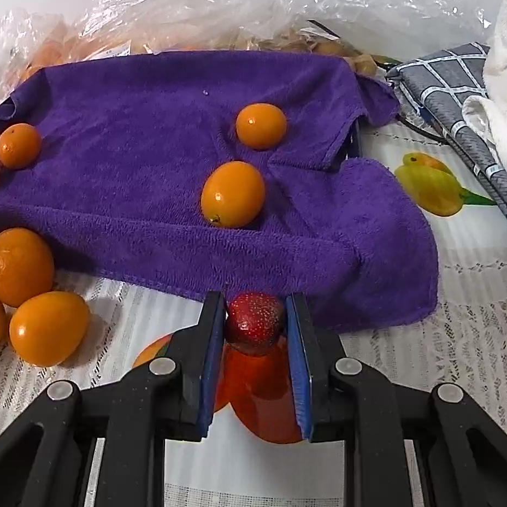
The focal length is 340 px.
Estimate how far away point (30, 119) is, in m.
0.274
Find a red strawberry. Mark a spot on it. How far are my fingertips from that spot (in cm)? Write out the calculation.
Where the fingertips would meet: at (258, 309), depth ~ 12.9 cm
Red strawberry: at (255, 314), depth ~ 10.1 cm
Forward = object depth - fingertip depth = 10.1 - 12.9 = -2.8 cm
Right of the fingertips ~ -0.1 cm
Down from the fingertips ~ -0.6 cm
Total distance = sqrt(forward**2 + right**2 + down**2) = sqrt((-2.8)**2 + (-0.1)**2 + (-0.6)**2) = 2.9 cm
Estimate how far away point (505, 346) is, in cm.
12.1
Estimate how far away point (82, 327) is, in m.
0.130
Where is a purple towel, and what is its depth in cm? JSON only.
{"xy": [137, 132], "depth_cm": 24.4}
